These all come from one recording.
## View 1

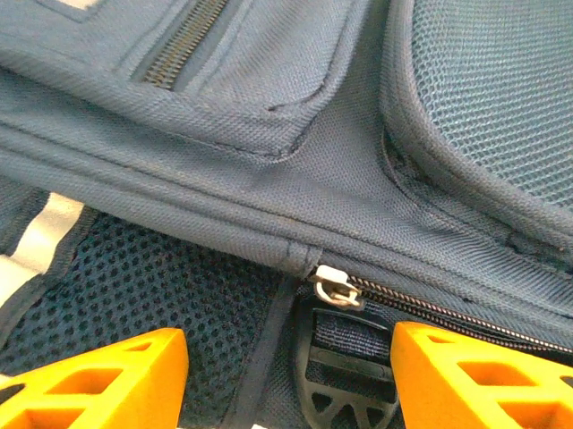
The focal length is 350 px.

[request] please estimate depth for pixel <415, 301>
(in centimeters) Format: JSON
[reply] {"answer_cm": 9.2}
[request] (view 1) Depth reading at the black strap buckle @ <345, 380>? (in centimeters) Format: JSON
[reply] {"answer_cm": 9.6}
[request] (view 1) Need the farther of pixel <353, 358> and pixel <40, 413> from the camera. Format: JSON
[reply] {"answer": "pixel <353, 358>"}
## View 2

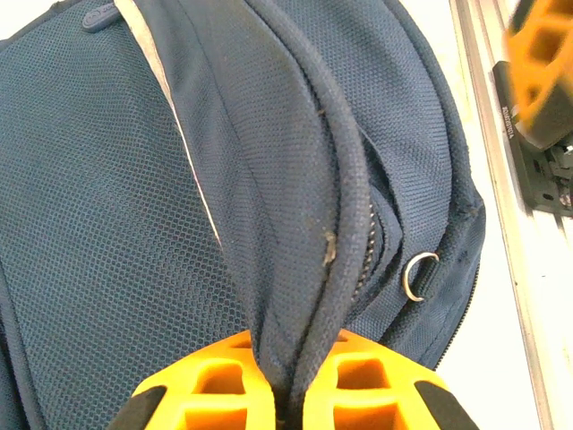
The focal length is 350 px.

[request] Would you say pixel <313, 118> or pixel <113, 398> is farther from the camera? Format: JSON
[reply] {"answer": "pixel <113, 398>"}
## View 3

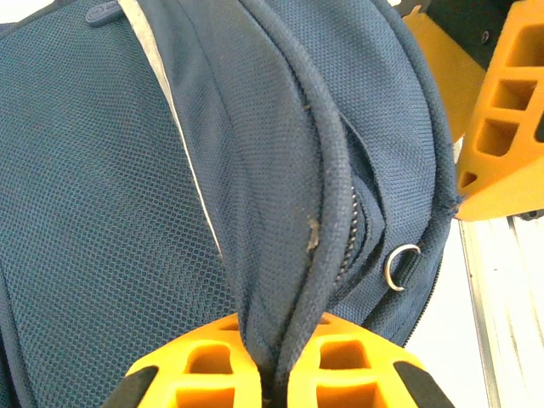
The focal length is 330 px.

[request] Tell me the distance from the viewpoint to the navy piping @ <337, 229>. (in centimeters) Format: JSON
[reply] {"answer_cm": 6.9}
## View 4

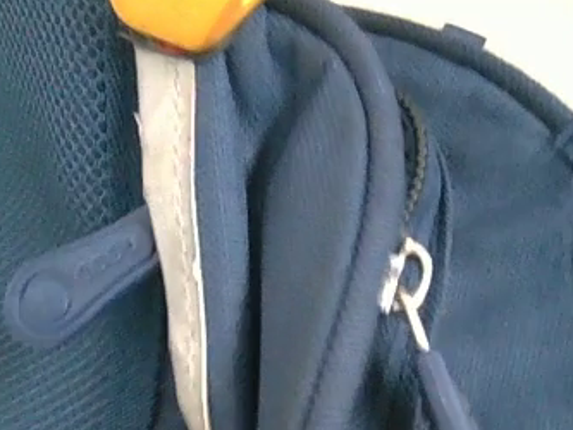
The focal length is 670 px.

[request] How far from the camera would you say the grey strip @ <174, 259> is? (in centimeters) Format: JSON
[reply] {"answer_cm": 9.4}
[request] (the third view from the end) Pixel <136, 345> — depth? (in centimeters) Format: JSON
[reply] {"answer_cm": 12.4}
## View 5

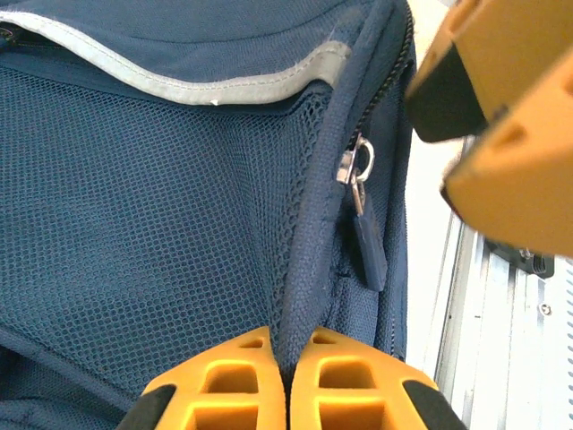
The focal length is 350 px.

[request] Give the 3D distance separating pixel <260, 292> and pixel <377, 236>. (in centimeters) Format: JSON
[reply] {"answer_cm": 3.9}
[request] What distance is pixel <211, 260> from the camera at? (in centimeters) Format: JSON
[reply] {"answer_cm": 11.0}
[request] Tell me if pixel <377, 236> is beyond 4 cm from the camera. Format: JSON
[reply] {"answer": true}
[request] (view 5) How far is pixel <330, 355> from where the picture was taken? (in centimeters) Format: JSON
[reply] {"answer_cm": 7.3}
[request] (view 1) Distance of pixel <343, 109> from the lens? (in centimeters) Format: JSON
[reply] {"answer_cm": 10.3}
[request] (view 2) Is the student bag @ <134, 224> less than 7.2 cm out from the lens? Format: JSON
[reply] {"answer": false}
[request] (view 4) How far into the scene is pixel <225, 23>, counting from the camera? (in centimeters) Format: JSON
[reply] {"answer_cm": 9.6}
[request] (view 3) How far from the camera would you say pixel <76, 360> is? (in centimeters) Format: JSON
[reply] {"answer_cm": 13.6}
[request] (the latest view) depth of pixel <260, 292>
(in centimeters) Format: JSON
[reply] {"answer_cm": 10.4}
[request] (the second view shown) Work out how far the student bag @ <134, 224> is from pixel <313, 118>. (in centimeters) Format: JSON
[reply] {"answer_cm": 9.9}
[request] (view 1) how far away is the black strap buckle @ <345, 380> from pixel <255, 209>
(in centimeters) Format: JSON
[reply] {"answer_cm": 5.4}
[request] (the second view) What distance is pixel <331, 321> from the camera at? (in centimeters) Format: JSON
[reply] {"answer_cm": 6.4}
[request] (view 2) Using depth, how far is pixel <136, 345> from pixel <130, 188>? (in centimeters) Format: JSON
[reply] {"answer_cm": 6.4}
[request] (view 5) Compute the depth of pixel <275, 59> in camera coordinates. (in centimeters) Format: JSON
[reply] {"answer_cm": 10.4}
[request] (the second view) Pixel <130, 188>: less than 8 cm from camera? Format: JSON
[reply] {"answer": false}
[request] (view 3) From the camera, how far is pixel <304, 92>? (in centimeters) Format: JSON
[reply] {"answer_cm": 7.9}
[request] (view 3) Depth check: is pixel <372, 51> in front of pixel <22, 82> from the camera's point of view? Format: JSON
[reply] {"answer": true}
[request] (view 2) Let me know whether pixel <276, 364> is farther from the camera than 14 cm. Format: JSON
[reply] {"answer": false}
